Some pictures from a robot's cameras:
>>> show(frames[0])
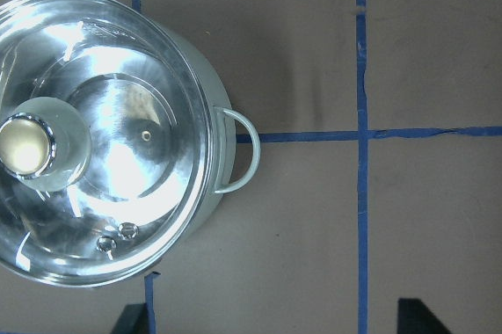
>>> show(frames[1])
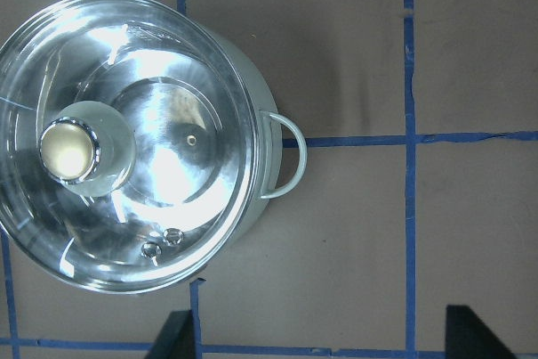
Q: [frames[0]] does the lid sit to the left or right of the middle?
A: Left.
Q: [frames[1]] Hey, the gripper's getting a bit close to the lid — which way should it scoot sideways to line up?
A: Left.
